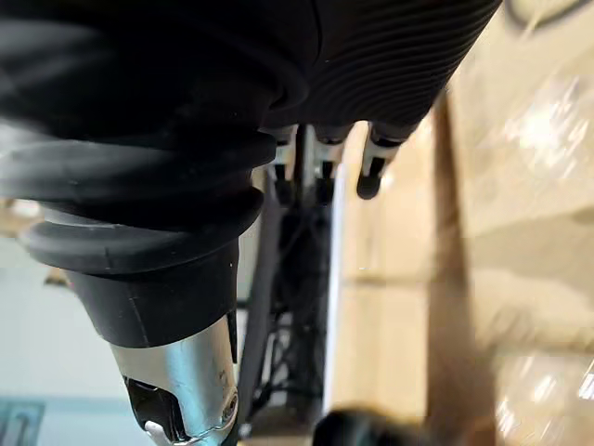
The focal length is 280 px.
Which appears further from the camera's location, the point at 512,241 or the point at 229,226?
the point at 512,241

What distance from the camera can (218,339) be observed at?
0.083m

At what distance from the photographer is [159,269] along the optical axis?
6.5cm

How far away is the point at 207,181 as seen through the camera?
6.0 cm

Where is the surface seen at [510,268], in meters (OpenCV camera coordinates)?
(0.158, 0.024, 0.199)

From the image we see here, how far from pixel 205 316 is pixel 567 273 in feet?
0.720

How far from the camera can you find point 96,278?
0.065 meters

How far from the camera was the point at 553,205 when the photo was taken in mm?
183

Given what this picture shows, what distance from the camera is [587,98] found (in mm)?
172

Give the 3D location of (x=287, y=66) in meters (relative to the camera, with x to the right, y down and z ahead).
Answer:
(0.000, -0.037, 0.061)

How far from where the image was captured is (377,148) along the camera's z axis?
0.142 meters

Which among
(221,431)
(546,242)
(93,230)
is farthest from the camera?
(546,242)

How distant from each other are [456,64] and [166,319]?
0.339 ft

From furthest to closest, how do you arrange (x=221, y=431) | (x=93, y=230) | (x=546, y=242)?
(x=546, y=242)
(x=221, y=431)
(x=93, y=230)

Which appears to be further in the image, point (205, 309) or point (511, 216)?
point (511, 216)

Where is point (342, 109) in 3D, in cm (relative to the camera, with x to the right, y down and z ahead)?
(1.7, -3.9, 8.8)

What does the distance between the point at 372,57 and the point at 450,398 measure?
20.4 centimetres

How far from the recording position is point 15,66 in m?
0.041

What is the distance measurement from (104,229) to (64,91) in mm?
27

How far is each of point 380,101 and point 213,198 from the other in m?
0.059

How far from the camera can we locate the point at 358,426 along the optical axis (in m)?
0.150

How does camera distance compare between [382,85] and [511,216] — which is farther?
[511,216]
